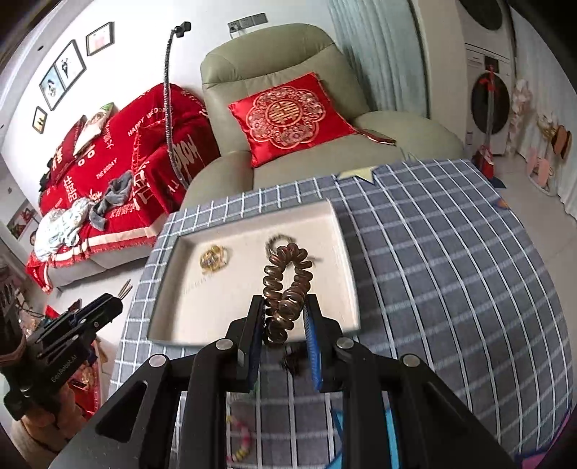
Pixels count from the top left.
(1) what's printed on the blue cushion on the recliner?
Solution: the cushion is actually red, with an ornate pale design
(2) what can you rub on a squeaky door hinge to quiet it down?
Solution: a little oil or petroleum jelly
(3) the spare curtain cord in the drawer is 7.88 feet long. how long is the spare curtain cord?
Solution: the spare curtain cord is 7.88 feet long.
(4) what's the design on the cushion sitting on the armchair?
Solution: an ornate round floral motif
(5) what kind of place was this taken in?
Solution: it's a home living area with a recliner, a covered sofa and a cloth-covered table.
(6) is the camera less than 20 inches away from the grey checked cloth at 451,253
Solution: yes
